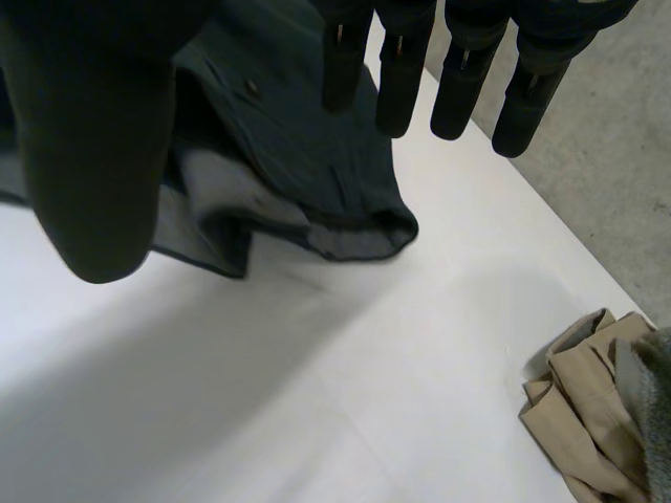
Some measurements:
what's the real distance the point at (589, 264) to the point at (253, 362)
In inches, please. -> 21.6 in
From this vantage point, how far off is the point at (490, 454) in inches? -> 10.8 in
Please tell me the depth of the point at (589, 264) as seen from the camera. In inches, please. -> 23.1 in
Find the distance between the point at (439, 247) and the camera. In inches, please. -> 14.9 in
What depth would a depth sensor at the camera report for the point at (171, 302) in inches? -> 8.7 in
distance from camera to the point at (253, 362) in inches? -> 8.8 in
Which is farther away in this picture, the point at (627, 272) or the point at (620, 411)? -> The point at (627, 272)
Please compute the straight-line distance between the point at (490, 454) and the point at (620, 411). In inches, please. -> 4.0 in
